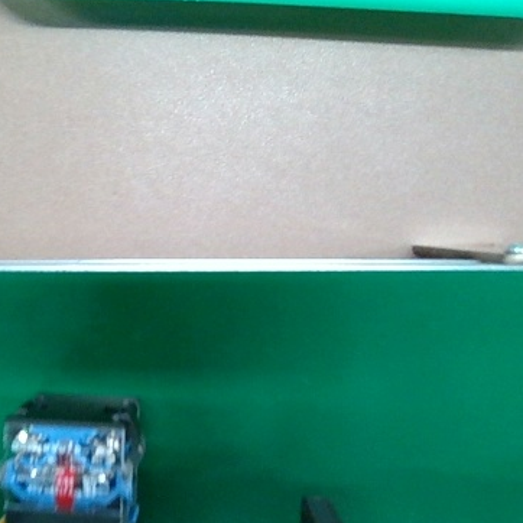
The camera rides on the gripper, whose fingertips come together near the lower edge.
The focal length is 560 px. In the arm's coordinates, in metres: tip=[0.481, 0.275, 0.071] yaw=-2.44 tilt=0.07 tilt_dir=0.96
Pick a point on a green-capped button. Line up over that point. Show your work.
Green-capped button: at (70, 478)
Going straight down, the gripper lands at: (147, 512)
Gap right in the picture ≈ -0.017 m
Gap up in the picture ≈ 0.019 m
Picture right, in the arm's axes = (cos(yaw), sin(yaw)) = (cos(-2.44), sin(-2.44)) = (-0.764, -0.645)
Picture up, in the arm's axes = (-sin(yaw), cos(yaw)) = (0.645, -0.764)
Move = gap right × picture right + gap up × picture up = -0.017 × (-0.764, -0.645) + 0.019 × (0.645, -0.764) = (0.025, -0.004) m
Target = tip + move = (0.481, 0.275) + (0.025, -0.004) = (0.506, 0.271) m
Distance to move = √(0.025² + (-0.004)²) = 0.025 m
Lined up already (within 0.02 m)? 0.025 ≥ 0.02, so no
